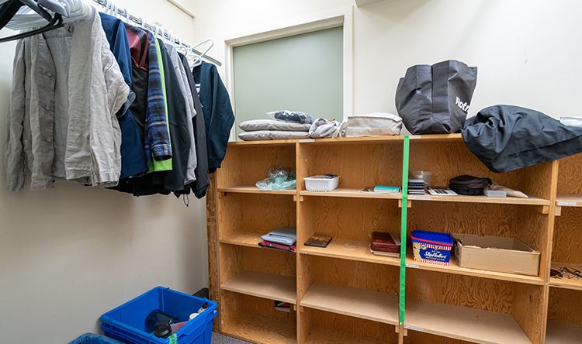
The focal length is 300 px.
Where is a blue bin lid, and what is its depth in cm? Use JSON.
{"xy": [432, 238], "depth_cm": 146.2}
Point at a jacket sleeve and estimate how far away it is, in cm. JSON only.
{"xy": [15, 125], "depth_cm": 116.2}
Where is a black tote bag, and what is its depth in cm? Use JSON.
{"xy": [435, 97], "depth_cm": 137.8}
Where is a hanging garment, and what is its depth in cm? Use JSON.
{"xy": [64, 108], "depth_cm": 114.6}
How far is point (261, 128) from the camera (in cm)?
169.1
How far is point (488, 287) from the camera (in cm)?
159.4
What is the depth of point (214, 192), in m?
1.838
